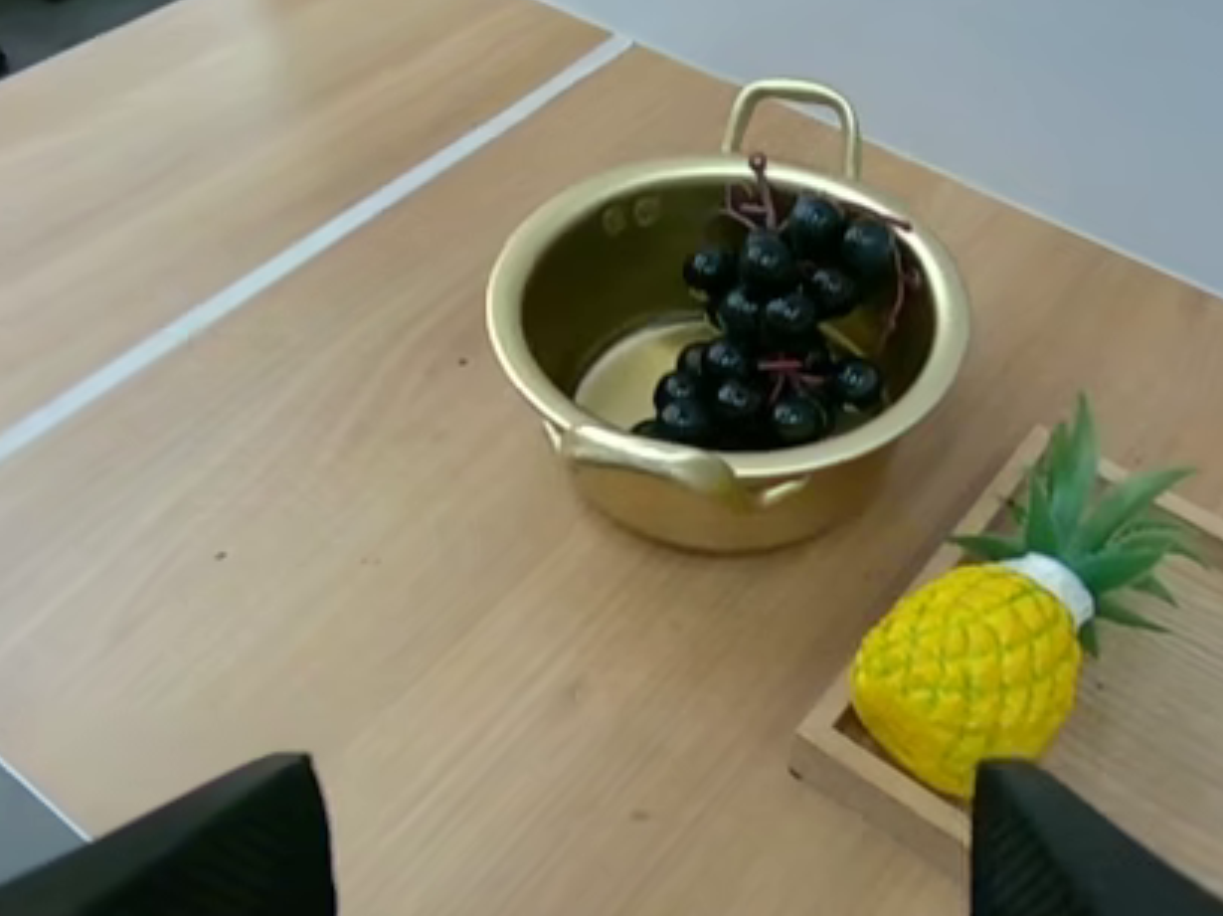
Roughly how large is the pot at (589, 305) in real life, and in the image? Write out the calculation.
True span ~ 16.0 cm
Edges: (636, 164), (850, 516)
Span in the image = sqrt((850 - 636)**2 + (516 - 164)**2) = 412 px
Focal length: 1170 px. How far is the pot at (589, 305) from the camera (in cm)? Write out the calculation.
Depth = focal length * true span / span in the image = 1170 * 16.0 / 412 = 45.4 cm
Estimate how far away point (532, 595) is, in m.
0.401
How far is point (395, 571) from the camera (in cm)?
40.5
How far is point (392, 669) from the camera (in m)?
0.379
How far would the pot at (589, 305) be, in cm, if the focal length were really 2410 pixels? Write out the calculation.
Depth = focal length * true span / span in the image = 2410 * 16.0 / 412 = 93.6 cm
